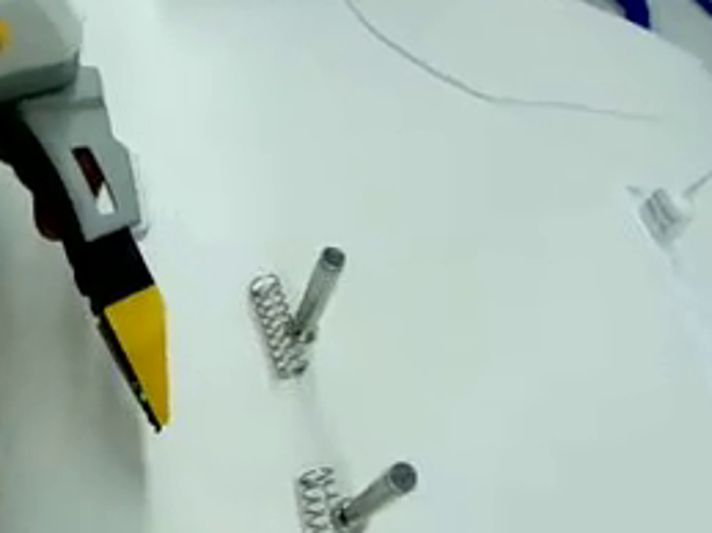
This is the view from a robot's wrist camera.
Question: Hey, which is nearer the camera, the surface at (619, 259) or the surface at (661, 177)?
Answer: The surface at (619, 259) is closer to the camera.

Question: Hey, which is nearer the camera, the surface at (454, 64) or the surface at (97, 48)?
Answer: The surface at (97, 48) is closer to the camera.

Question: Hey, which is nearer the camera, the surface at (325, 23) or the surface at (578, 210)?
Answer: The surface at (578, 210) is closer to the camera.

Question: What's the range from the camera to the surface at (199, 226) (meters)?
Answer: Roughly 0.31 m.

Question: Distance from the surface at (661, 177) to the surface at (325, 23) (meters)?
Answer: Close to 0.36 m.

